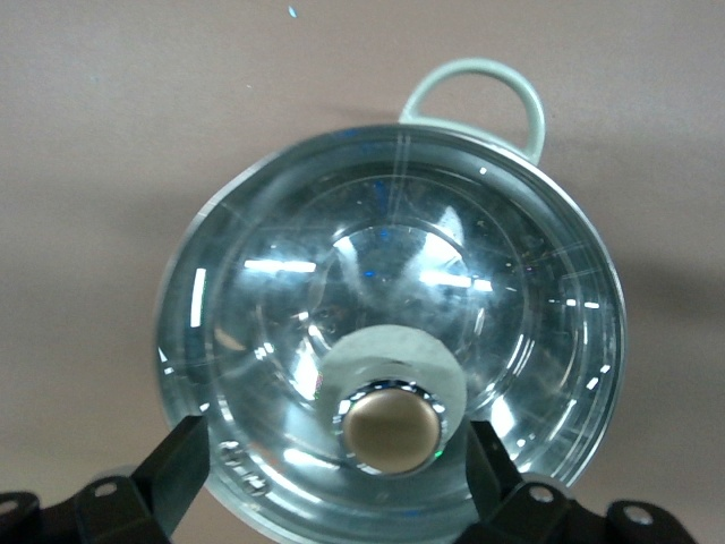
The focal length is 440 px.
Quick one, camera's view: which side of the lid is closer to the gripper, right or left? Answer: left
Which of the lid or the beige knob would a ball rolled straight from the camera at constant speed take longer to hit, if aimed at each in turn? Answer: the lid
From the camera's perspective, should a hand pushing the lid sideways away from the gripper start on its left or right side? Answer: left
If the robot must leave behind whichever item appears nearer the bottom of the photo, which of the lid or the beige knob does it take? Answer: the lid
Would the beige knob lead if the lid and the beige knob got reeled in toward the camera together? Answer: yes
